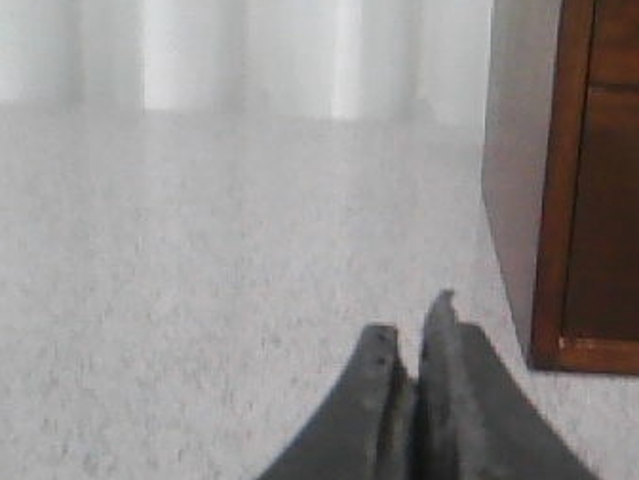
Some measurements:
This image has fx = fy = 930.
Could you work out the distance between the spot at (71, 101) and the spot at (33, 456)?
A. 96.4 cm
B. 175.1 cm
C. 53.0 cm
C
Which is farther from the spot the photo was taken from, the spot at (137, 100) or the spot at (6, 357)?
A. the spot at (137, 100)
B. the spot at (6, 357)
A
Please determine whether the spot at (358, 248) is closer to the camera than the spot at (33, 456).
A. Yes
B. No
B
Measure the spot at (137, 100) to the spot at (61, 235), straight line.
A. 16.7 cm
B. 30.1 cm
B
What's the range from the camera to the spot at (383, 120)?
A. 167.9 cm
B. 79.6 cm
B
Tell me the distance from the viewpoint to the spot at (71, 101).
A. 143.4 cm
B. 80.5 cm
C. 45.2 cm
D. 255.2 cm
B
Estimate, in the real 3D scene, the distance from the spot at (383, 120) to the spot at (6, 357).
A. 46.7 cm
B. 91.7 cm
A
